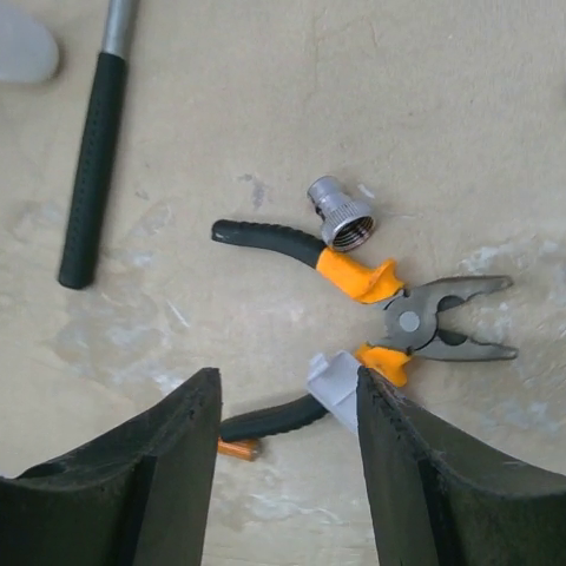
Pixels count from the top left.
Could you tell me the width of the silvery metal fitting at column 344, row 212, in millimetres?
18 millimetres
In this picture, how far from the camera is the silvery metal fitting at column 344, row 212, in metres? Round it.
0.20 metres
